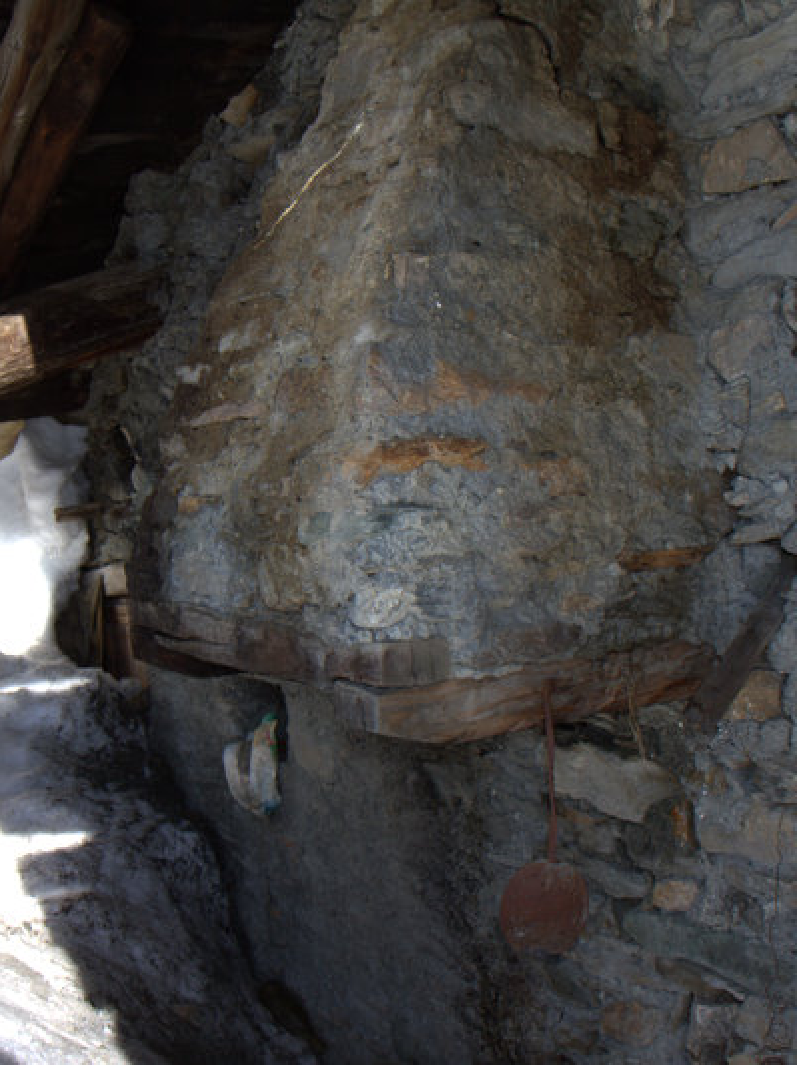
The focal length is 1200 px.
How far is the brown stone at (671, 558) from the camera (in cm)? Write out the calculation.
Endpoints: (618, 562), (710, 553)
Real span ≈ 22.1 cm
Span in pixels = sqrt((710 - 618)^2 + (562 - 553)^2) = 92 px
Depth = focal length * real span / span in pixels = 1200 * 22.1 / 92 = 288.3 cm
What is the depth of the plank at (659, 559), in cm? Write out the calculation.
Endpoints: (618, 559), (711, 551)
Real span ≈ 22.5 cm
Span in pixels = sqrt((711 - 618)^2 + (559 - 551)^2) = 93 px
Depth = focal length * real span / span in pixels = 1200 * 22.5 / 93 = 290.3 cm
